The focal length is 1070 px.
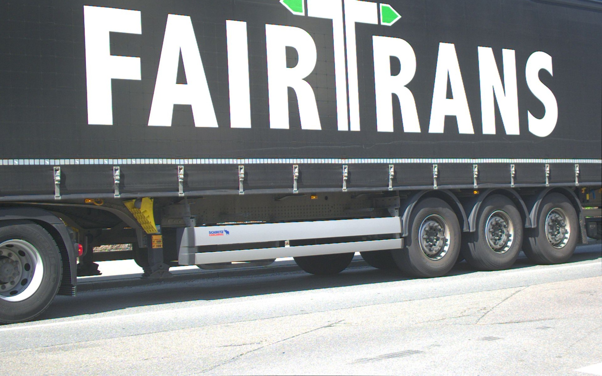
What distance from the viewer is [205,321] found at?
10.1 metres

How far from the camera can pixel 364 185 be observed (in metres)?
13.3

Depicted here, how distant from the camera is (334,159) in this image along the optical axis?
41.9 ft

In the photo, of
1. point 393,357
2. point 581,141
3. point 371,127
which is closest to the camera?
point 393,357

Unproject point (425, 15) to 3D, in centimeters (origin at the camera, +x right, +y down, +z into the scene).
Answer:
(164, -216, 1383)

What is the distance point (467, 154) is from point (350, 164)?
2.00 meters

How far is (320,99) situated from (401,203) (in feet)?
6.12

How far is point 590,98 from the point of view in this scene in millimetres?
16029

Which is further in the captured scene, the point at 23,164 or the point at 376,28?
the point at 376,28

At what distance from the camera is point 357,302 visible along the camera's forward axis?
1126 centimetres

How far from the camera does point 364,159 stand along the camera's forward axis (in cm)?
1301

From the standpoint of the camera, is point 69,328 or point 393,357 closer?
point 393,357

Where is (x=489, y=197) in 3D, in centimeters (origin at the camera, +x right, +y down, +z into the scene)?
(252, 18, 1422)

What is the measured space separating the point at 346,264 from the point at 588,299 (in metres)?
4.85

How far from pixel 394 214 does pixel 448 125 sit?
54.2 inches

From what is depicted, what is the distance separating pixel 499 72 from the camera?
14.7m

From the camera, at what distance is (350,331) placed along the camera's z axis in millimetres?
9474

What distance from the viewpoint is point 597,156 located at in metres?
15.7

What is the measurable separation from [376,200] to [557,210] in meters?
3.25

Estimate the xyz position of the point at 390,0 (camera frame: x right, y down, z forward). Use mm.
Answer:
(1158, -2301, 13567)

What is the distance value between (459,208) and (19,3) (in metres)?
6.62

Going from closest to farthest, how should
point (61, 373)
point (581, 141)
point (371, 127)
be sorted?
1. point (61, 373)
2. point (371, 127)
3. point (581, 141)

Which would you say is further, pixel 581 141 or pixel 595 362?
pixel 581 141
